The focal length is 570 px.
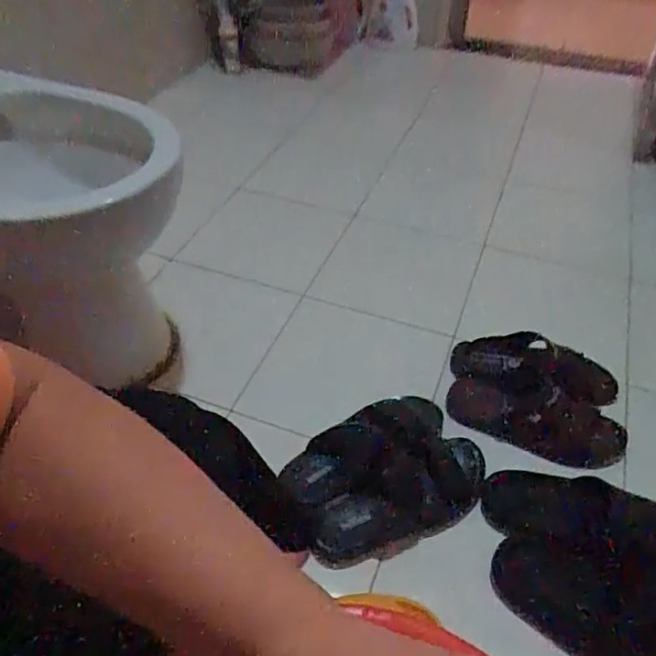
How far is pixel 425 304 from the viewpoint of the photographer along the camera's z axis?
1.06 meters

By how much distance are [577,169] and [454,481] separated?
35.31 inches

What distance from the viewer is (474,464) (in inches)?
33.16

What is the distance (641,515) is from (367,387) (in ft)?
1.55

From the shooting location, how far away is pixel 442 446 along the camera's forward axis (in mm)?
856

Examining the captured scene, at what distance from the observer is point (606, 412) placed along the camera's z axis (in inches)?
36.58

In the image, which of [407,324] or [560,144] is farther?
[560,144]

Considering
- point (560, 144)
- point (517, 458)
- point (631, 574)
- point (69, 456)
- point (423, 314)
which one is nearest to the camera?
point (69, 456)

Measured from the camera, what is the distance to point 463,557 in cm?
79.8

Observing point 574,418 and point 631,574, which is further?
point 574,418

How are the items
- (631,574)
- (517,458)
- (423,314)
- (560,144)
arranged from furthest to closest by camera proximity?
(560,144)
(423,314)
(517,458)
(631,574)

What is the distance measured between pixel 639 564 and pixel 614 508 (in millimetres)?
75

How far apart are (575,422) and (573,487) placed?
0.15m

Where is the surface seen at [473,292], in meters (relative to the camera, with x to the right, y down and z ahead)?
(0.300, -0.073, 1.183)

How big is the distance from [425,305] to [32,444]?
0.85 metres

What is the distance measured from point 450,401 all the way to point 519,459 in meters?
0.14

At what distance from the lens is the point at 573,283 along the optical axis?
1193 millimetres

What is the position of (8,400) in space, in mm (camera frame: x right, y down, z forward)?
(-149, 34, 266)

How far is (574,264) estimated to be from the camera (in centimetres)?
122.9

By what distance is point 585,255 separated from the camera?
1249mm

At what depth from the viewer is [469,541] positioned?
31.66 inches

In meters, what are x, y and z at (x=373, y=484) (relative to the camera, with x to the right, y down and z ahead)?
(0.067, 0.230, 0.841)

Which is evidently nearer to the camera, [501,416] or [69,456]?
[69,456]
